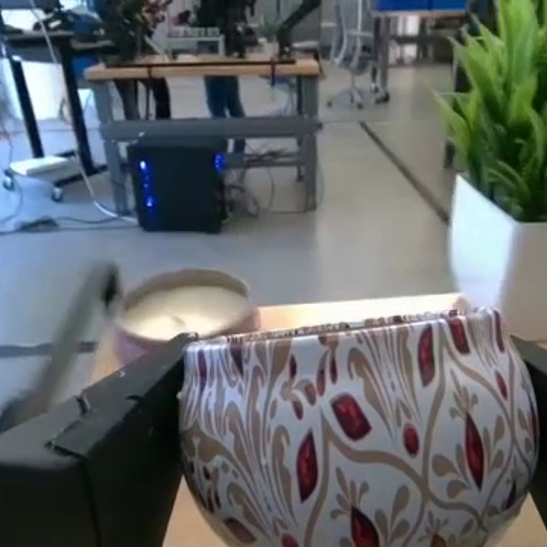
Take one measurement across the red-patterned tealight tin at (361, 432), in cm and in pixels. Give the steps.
Physical size ≈ 5.7 cm
Endpoints: (182, 440), (537, 425)
Size in pixels = √((537 − 182)² + (440 − 425)²) = 355 px
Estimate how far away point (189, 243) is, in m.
2.532
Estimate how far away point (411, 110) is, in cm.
460.5
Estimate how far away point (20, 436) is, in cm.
6.3
